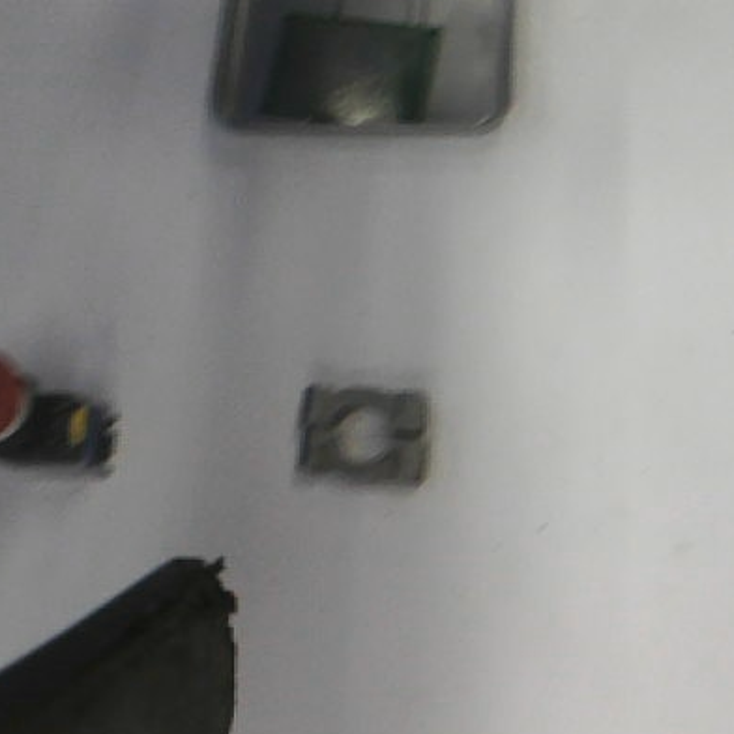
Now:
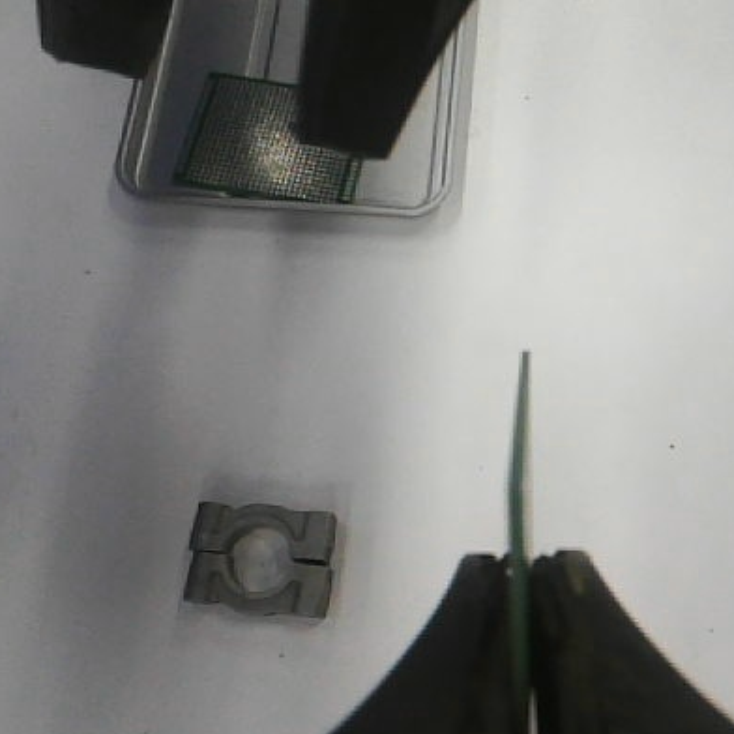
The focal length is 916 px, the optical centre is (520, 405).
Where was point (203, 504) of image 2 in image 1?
[308, 389]
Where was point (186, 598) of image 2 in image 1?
[299, 467]
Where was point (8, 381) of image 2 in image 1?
[137, 287]
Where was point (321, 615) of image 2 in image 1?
[419, 480]
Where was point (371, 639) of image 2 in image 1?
[461, 505]
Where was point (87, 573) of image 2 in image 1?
[211, 451]
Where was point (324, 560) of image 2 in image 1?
[419, 435]
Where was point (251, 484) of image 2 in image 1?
[351, 371]
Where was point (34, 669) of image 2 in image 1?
[170, 532]
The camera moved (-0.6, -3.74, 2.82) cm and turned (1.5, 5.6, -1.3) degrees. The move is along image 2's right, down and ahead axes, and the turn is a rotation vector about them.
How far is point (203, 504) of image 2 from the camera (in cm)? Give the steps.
Match in image 1: (308, 389)
Lens distortion: small
Without the rotation = (308, 389) rotated by (-1.5, -5.6, 1.3) degrees = (211, 407)
Parallax in y = 407 - 504 = -97 px
Pixels from centre = 407 - 405 = 2 px
Depth = (focal length * move down - pixels from centre * move ahead) / parallax = (916 * (-3.74) - 2 * 2.82) / (-97) = (-3425.84 - 5.64) / (-97) = -3431.48 / (-97) = 35.4 cm
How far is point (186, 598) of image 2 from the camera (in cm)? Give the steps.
Match in image 1: (299, 467)
Lens distortion: small
Without the rotation = (299, 467) rotated by (-1.5, -5.6, 1.3) degrees = (199, 487)
Parallax in y = 487 - 598 = -111 px
Pixels from centre = 487 - 405 = 82 px
Depth = (focal length * move down - pixels from centre * move ahead) / parallax = (916 * (-3.74) - 82 * 2.82) / (-111) = (-3425.84 - 231.24) / (-111) = -3657.08 / (-111) = 32.9 cm
